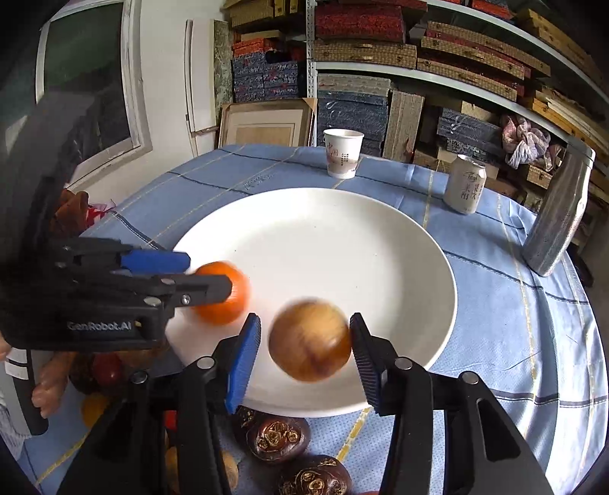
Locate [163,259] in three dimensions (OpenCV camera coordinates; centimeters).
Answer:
(-11.2, -0.1, 15.9)

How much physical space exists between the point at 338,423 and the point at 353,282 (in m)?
0.123

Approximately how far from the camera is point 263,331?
0.561 ft

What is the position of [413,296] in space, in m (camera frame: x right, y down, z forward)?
(0.094, 0.032, 0.188)

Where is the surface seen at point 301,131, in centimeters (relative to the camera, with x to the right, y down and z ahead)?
(-2.4, -69.2, 113.1)

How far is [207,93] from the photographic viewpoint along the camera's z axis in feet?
3.704

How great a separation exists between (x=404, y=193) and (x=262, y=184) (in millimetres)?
245

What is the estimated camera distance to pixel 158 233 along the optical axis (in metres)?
0.284

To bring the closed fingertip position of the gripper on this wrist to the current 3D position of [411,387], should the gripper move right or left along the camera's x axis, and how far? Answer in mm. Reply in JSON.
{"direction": "right", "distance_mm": 32}

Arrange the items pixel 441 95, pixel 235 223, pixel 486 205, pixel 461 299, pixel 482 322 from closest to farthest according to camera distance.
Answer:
pixel 482 322 < pixel 461 299 < pixel 235 223 < pixel 486 205 < pixel 441 95

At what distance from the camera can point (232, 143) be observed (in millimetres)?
1311

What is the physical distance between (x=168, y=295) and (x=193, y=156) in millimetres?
1522

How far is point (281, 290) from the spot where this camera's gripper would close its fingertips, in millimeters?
80

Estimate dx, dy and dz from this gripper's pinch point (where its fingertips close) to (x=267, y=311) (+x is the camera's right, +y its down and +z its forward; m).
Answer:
(-0.032, 0.006, 0.056)

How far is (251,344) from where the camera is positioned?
96 millimetres

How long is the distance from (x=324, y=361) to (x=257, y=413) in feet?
0.191

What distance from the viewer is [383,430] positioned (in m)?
0.118

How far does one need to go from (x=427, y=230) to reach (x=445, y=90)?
3.719ft

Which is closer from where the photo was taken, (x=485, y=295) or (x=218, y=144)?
(x=485, y=295)

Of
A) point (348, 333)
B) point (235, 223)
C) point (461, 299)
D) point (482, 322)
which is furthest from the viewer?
point (235, 223)

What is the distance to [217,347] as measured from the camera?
8.6cm

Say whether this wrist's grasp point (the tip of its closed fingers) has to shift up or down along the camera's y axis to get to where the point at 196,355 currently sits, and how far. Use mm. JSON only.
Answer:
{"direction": "down", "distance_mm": 25}

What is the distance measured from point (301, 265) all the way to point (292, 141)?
1.151m

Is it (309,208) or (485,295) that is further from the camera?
(309,208)

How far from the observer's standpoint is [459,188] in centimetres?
30.5

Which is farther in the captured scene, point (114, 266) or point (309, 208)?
point (309, 208)

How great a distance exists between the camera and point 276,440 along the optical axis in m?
0.101
